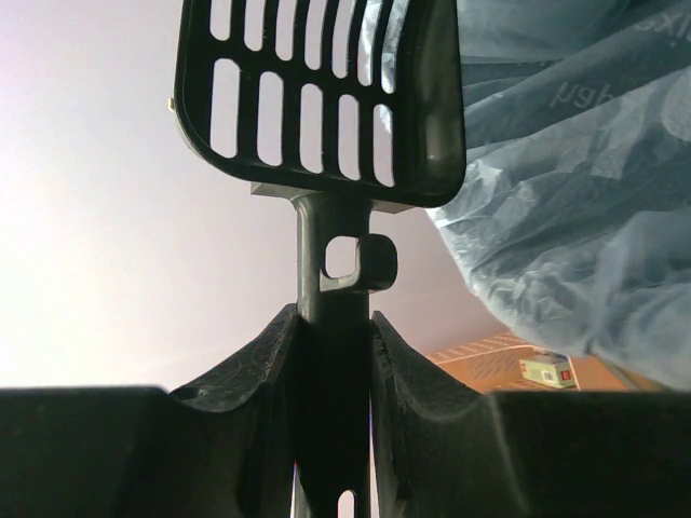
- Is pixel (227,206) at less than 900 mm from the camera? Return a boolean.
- true
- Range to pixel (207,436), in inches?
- about 2 in
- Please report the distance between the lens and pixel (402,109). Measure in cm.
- about 16 cm
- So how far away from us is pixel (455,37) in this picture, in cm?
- about 15 cm
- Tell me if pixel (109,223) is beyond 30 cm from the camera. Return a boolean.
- true
